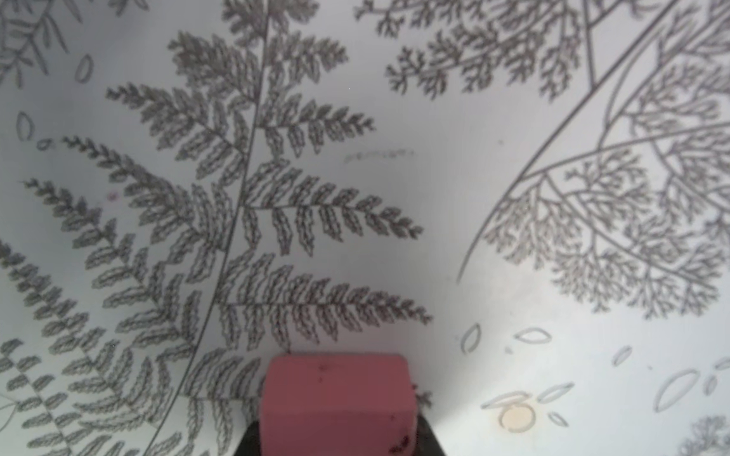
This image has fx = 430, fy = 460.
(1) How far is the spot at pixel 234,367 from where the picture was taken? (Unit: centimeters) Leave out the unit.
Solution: 9.5
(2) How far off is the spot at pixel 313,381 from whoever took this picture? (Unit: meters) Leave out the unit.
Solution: 0.081
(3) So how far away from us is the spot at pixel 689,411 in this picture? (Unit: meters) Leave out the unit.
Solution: 0.099
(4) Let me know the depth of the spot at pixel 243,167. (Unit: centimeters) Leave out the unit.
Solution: 7.9
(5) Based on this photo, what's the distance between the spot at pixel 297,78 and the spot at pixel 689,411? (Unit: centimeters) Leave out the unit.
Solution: 10.4
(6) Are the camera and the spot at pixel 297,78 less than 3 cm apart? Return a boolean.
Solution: False
